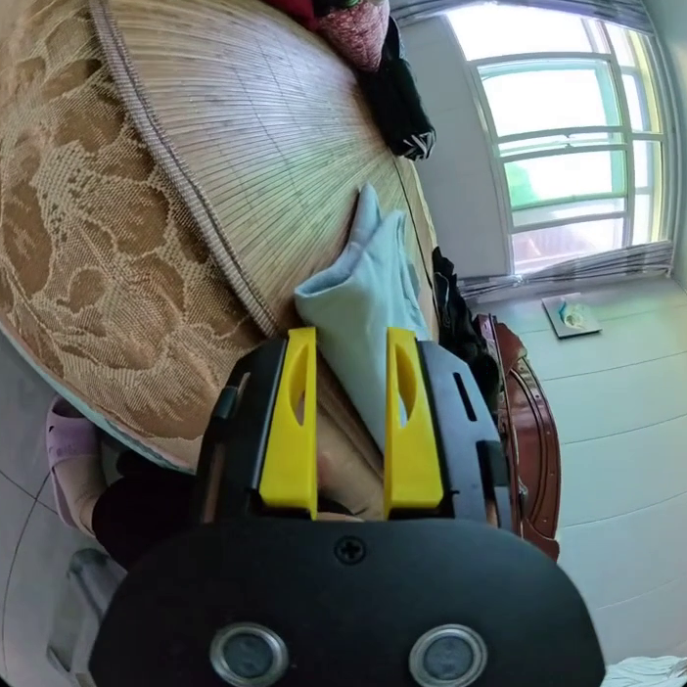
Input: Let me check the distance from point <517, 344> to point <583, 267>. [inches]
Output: 61in or so.
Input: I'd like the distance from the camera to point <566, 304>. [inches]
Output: It's 114in away.
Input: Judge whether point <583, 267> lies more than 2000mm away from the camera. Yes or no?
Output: Yes.
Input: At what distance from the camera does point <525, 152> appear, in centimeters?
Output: 228cm.
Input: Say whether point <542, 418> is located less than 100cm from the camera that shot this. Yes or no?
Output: No.
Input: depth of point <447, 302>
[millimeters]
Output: Its depth is about 1400mm.
